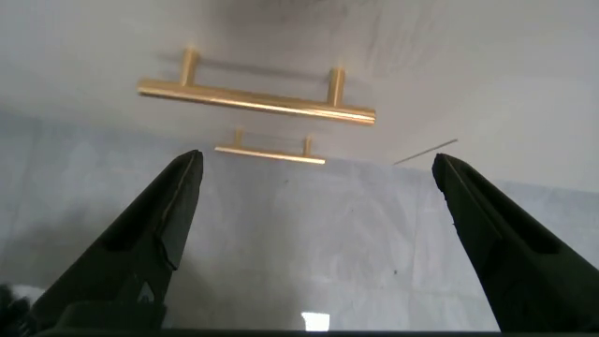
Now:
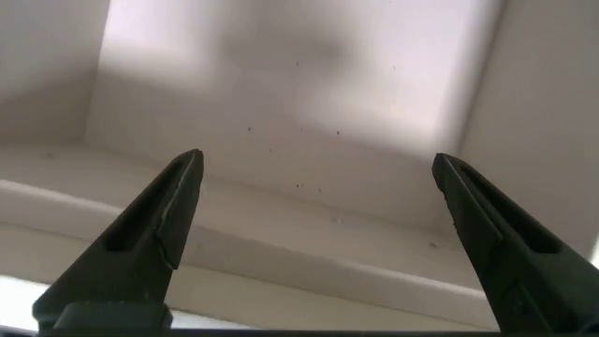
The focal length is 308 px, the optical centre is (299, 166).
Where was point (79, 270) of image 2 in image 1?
on the gripper
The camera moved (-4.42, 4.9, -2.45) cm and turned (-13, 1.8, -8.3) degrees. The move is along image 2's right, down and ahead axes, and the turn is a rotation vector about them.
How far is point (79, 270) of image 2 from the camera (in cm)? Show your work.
In image 1: it moves with the camera, so can't triangulate
Depth ~ 7.0 cm
